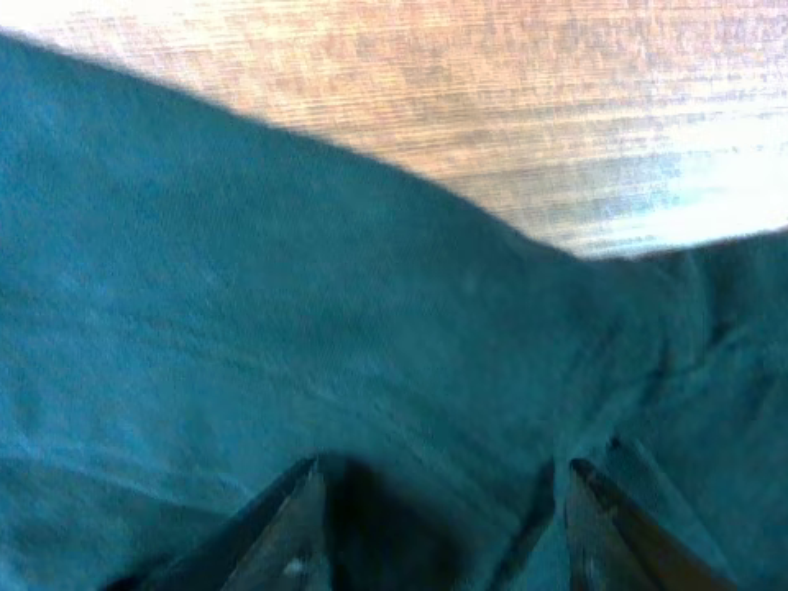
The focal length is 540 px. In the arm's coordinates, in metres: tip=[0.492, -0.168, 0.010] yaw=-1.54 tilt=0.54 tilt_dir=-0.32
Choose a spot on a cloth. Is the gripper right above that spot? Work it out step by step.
Cloth: pixel (224, 304)
Spot straight below the gripper: (429, 463)
Gap right in the image ≈ -0.041 m
Gap up in the image ≈ 0.032 m
Image right, in the arm's axes = (cos(yaw), sin(yaw)) = (cos(-1.54), sin(-1.54)) = (0.031, -1.000)
Image up, in the arm's axes = (-sin(yaw), cos(yaw)) = (1.000, 0.031)
Move = gap right * image right + gap up * image up = -0.041 * (0.031, -1.000) + 0.032 * (1.000, 0.031) = (0.031, 0.042) m
New position = tip + move = (0.492, -0.168) + (0.031, 0.042) = (0.523, -0.126) m
Distance to move = sqrt(0.031^2 + 0.042^2) = 0.052 m
Lined up (within 0.02 m)? 0.052 >= 0.02, so no
